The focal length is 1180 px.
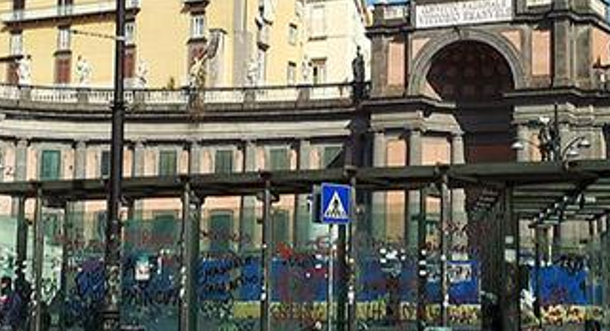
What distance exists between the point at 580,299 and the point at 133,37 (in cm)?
5844

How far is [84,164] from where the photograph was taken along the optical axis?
69017mm

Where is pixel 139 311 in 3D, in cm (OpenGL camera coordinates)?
(-335, -295, -2417)

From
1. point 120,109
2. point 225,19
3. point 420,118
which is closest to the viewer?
point 120,109

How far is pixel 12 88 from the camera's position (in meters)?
68.2

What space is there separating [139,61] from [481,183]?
56059 mm

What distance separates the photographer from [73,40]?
259 ft

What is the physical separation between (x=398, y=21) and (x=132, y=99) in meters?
17.1

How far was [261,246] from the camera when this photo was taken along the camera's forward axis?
2295 centimetres

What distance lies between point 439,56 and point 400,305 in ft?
143

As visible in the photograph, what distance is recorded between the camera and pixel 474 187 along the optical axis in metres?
22.7

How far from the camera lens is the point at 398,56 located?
210ft

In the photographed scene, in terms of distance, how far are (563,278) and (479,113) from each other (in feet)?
132

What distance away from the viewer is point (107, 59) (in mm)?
79687

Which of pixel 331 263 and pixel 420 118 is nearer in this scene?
pixel 331 263

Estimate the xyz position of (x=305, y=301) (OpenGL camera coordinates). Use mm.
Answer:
(7, -2595, -22584)

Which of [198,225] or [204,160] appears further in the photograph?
[204,160]

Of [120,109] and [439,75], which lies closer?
[120,109]

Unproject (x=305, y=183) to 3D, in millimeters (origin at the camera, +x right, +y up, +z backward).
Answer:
(7, -352, -23192)

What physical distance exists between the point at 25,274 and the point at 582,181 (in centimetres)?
1223

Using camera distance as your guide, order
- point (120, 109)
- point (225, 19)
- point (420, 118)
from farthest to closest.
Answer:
1. point (225, 19)
2. point (420, 118)
3. point (120, 109)

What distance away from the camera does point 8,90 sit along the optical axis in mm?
68136

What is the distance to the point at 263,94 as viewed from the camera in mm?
69066
